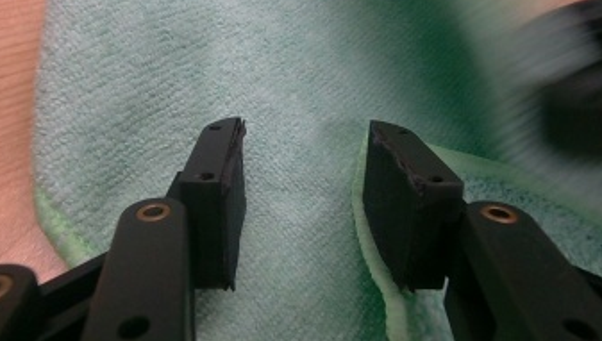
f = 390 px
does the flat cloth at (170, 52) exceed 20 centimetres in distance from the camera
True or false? false
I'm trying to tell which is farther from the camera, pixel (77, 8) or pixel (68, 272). pixel (77, 8)
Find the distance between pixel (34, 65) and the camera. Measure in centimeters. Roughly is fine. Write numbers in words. ten centimetres
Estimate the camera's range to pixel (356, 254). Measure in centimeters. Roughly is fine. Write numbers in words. ten centimetres
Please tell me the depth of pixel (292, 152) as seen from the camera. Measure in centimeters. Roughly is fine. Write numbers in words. eleven centimetres
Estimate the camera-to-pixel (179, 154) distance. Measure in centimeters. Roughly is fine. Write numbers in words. ten centimetres
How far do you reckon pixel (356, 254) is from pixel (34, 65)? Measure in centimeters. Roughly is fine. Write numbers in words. ten centimetres
